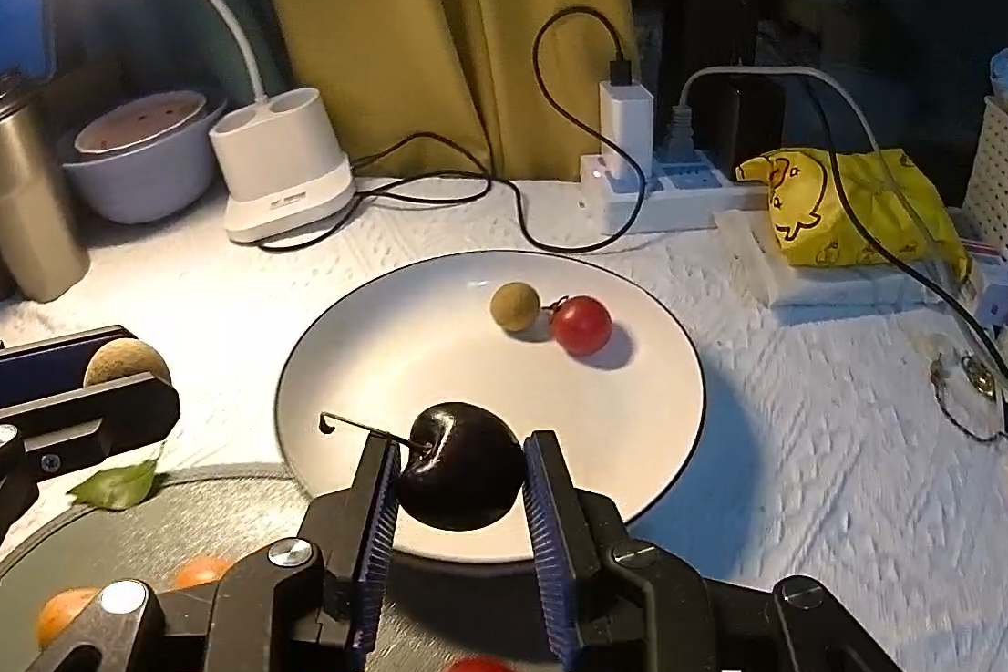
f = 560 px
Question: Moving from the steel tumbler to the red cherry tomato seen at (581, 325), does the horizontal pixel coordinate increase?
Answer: yes

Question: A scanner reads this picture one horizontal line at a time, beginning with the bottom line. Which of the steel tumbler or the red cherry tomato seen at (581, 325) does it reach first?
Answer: the red cherry tomato

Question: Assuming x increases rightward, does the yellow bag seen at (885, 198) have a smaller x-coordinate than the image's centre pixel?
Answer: no

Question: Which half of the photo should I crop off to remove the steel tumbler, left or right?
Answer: left

